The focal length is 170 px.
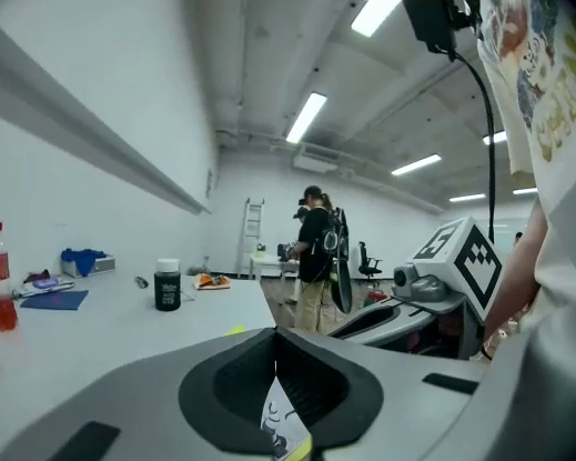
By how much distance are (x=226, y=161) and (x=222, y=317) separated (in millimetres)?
4036

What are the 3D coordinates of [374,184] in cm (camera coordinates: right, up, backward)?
(233.5, 124.2, -431.5)

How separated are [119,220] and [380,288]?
4.733 metres

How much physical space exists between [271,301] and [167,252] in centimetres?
178.9

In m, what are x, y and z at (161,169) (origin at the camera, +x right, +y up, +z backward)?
(-1.089, 0.560, -1.209)

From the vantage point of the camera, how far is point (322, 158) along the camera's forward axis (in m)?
3.646

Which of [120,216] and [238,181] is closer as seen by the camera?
[120,216]

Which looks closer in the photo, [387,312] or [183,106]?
[387,312]

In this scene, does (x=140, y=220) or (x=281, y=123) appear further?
(x=281, y=123)

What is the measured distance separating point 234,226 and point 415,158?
4.921 meters

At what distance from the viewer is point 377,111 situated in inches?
101.63

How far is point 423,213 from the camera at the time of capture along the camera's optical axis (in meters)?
4.996

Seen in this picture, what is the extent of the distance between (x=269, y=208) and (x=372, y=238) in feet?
9.439

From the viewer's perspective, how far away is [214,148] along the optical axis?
3122 millimetres

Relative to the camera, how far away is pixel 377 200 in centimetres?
456.9

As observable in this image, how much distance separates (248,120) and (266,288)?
3411 mm

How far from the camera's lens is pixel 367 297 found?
2.118 m

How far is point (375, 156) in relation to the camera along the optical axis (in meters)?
4.062

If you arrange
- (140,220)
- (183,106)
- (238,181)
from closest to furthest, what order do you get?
(140,220) → (183,106) → (238,181)

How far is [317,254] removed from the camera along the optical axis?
1.473m

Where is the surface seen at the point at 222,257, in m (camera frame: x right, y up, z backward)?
(-1.477, -0.596, -3.595)

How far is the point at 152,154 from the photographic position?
1.027 m

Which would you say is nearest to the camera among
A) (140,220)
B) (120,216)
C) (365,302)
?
(120,216)
